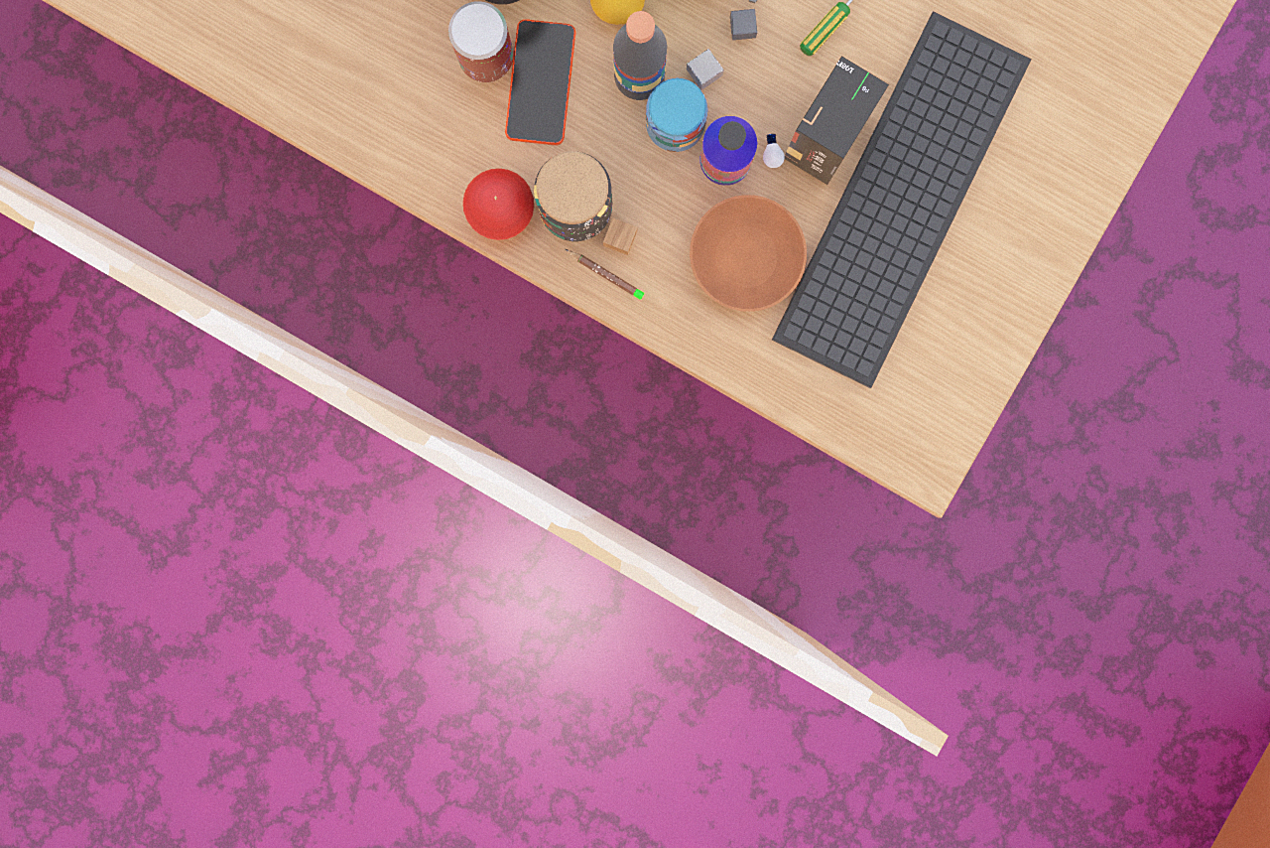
- Distance (the bottle located at <639, 57>, the jar located at <676, 114>): 10 cm
- more distant of the bottle located at <639, 57> / the point at <1253, 556>: the point at <1253, 556>
- the can located at <481, 41> depth from viewpoint: 209 cm
- the screwdriver located at <825, 28> observed depth: 219 cm
- the jar located at <676, 114> depth: 211 cm
